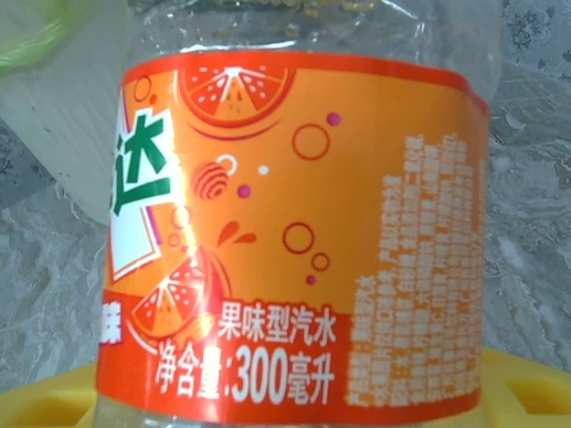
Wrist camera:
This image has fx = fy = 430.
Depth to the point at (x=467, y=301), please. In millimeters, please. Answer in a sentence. Along the camera's viewing axis, the point at (x=467, y=301) is 61 millimeters out.
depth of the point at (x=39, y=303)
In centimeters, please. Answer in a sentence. Looking through the camera, the point at (x=39, y=303) is about 40.8 centimeters away.
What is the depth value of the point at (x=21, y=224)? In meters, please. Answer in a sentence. The estimated depth of the point at (x=21, y=224) from the camera is 0.497 meters.
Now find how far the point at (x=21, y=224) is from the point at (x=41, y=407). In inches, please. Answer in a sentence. The segment joining the point at (x=41, y=407) and the point at (x=21, y=224) has a length of 19.7 inches.
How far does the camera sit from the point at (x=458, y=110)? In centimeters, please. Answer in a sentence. The depth of the point at (x=458, y=110) is 5.9 centimeters.
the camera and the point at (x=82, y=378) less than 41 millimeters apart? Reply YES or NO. NO
